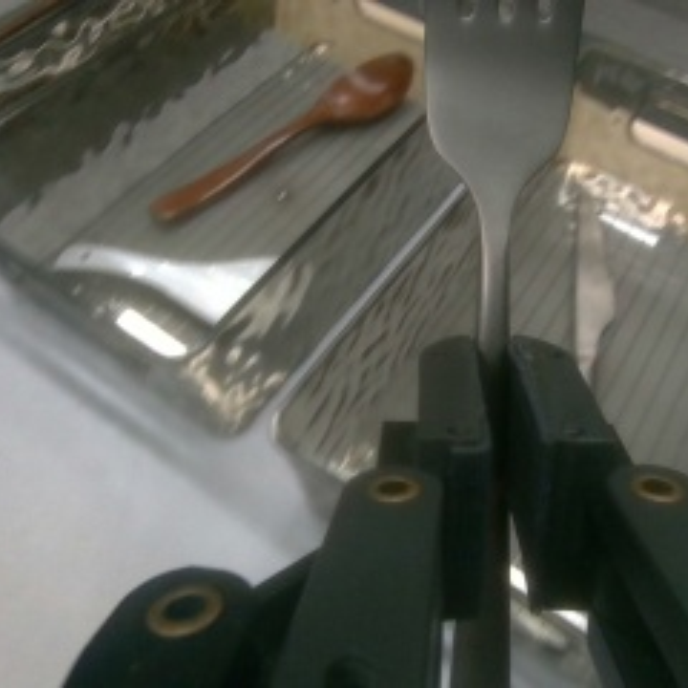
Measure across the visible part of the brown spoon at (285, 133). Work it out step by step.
Real size ≈ 16.8 cm
Edges: (158, 198), (411, 70)
Apparent size = √((411 - 158)² + (198 - 70)²) = 284 px
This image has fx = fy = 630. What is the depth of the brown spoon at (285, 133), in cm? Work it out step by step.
Distance = focal length × real size / apparent size = 630 × 16.8 / 284 = 37.3 cm
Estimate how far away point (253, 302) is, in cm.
23.1
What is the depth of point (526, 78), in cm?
8.6
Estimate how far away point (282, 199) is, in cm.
35.0
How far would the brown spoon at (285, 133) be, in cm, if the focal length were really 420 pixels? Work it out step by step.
Distance = focal length × real size / apparent size = 420 × 16.8 / 284 = 24.8 cm
